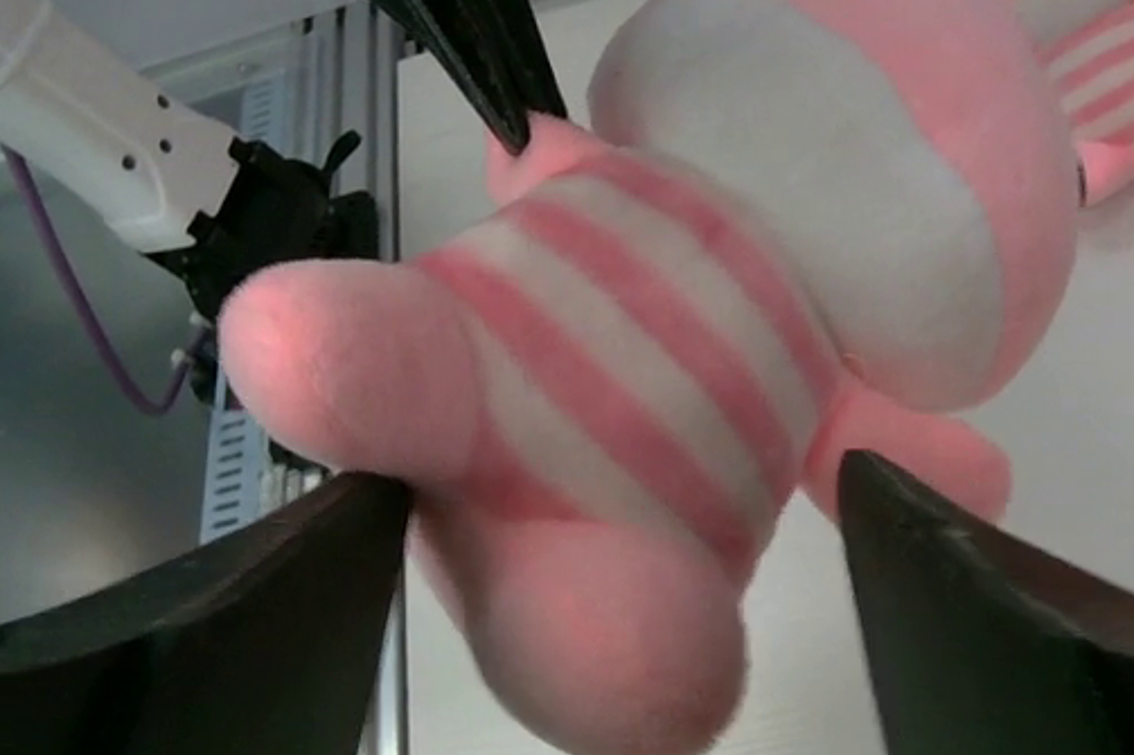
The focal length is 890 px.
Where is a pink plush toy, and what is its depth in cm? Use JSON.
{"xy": [803, 242], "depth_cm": 15.8}
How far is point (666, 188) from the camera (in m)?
0.159
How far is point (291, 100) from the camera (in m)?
0.690
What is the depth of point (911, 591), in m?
0.110
